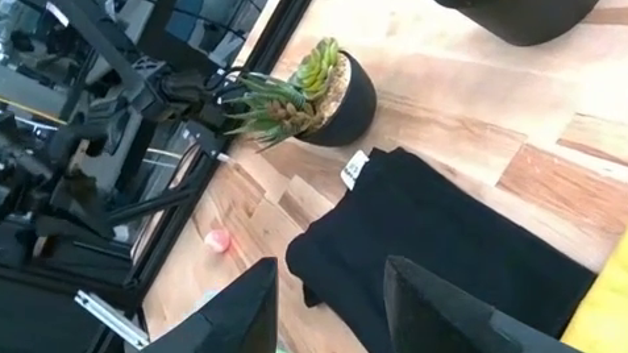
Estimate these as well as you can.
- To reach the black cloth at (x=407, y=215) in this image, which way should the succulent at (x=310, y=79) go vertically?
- down
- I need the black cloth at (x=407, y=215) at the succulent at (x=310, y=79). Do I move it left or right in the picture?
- left
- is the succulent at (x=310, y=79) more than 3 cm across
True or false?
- true
